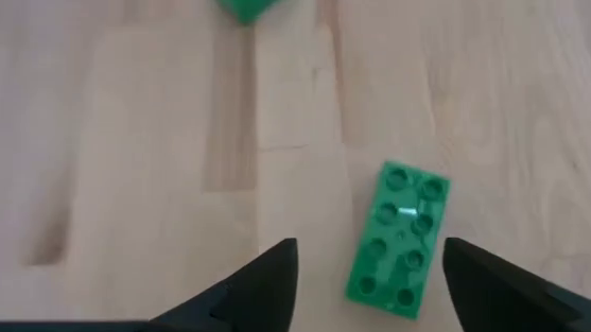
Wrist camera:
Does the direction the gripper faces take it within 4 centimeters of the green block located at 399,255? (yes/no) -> Yes.
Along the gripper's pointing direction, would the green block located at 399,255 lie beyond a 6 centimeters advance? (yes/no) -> No.
